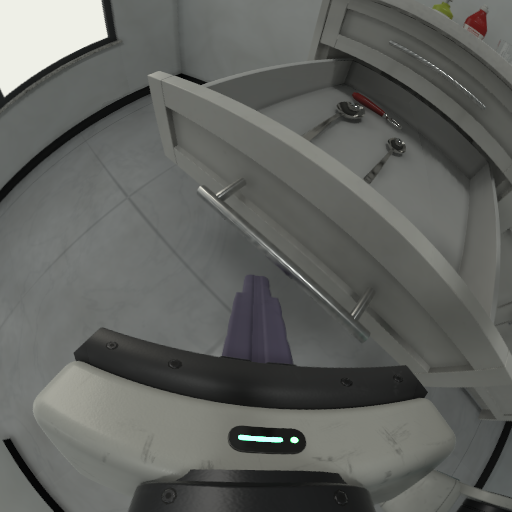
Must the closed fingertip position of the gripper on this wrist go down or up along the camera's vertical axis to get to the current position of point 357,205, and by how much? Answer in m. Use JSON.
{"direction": "up", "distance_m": 0.062}

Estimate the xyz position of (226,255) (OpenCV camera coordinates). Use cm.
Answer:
(-11.8, -0.2, 89.9)

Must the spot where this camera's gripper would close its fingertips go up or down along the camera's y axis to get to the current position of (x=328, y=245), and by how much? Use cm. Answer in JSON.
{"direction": "up", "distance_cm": 3.9}

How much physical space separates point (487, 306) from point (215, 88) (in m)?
0.425

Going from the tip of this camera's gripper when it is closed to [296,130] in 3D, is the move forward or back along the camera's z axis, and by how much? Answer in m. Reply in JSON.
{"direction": "forward", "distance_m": 0.117}

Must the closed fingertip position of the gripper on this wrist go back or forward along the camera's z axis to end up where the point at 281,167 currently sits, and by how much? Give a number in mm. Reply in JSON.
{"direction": "back", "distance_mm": 40}

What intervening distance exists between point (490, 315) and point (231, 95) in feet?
1.406

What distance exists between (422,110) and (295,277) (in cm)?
55.9

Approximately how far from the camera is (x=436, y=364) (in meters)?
0.176

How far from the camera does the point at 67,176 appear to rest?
39.41 inches

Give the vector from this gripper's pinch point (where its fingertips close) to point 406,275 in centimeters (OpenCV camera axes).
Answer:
(11.1, -1.5, -6.6)

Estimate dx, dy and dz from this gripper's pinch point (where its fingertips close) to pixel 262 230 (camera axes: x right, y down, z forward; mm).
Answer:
(8, -58, 53)

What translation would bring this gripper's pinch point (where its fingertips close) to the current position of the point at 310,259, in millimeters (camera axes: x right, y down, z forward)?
(57, -25, 22)

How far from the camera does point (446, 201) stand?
0.311 metres

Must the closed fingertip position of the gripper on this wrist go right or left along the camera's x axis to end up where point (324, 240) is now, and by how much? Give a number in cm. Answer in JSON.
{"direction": "right", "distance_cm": 6.4}

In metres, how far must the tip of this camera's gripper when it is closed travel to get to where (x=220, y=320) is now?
0.634

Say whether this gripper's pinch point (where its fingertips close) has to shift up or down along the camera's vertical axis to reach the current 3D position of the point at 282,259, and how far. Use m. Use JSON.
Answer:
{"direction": "up", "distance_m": 0.026}

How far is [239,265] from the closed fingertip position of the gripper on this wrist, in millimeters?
684

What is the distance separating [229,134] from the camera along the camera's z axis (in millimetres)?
180

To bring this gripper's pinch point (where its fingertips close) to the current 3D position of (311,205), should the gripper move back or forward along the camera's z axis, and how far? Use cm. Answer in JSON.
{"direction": "back", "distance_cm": 2.3}
